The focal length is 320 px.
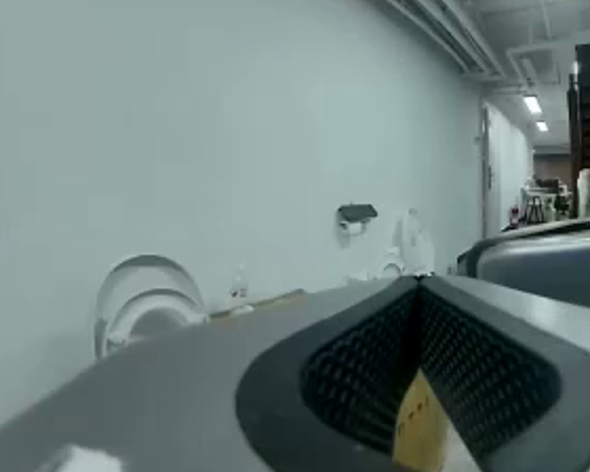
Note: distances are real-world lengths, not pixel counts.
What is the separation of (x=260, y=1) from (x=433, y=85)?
1682 millimetres

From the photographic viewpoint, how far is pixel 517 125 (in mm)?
3168

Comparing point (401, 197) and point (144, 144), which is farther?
point (401, 197)

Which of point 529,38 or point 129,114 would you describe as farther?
point 529,38

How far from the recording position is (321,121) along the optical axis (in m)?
1.604

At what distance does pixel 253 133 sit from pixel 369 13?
1170mm

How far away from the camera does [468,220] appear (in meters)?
2.962

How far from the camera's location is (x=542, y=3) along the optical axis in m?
1.497

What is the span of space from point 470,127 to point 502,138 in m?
0.678

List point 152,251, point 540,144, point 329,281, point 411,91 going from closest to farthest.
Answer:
point 152,251 < point 329,281 < point 411,91 < point 540,144

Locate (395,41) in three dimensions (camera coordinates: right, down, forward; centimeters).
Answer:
(63.8, -135.5, 186.2)

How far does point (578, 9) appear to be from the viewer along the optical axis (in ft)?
4.663

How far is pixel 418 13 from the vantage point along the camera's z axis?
1.884 metres

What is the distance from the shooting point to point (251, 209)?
1.457m

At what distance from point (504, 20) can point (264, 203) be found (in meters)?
2.677

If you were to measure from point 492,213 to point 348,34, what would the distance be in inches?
107.92

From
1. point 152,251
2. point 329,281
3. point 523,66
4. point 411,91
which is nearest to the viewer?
point 152,251

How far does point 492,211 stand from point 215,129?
3196mm

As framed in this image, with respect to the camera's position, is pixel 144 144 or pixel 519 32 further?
pixel 519 32

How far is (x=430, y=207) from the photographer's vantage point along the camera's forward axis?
95.53 inches

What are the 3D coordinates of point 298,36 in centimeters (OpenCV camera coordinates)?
(-4.1, -96.5, 140.2)

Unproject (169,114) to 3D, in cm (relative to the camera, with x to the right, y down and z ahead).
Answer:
(-48.5, -41.4, 116.6)

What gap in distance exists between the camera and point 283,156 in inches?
59.37
